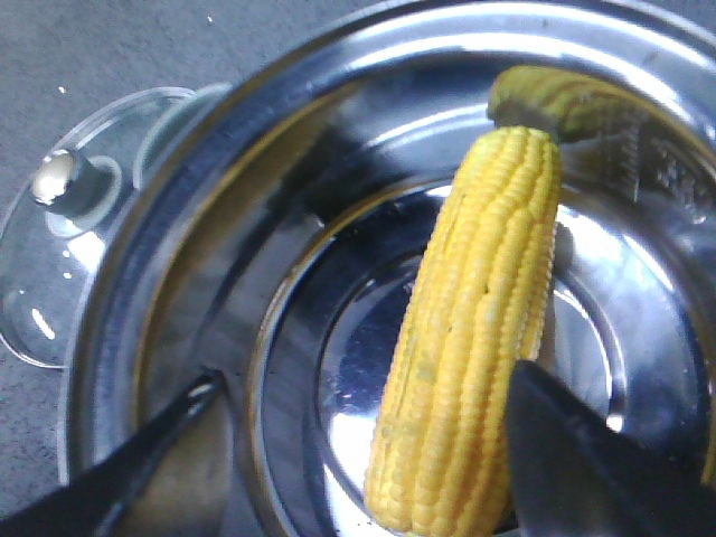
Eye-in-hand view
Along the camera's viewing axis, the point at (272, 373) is 0.242 metres out.
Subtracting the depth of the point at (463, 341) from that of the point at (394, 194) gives 0.074 metres.
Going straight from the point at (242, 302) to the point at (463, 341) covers 0.106 metres.
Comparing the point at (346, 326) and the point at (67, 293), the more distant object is the point at (67, 293).
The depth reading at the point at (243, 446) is 0.226 metres.
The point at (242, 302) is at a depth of 0.239 metres.
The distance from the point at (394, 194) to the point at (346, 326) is 0.064 metres.
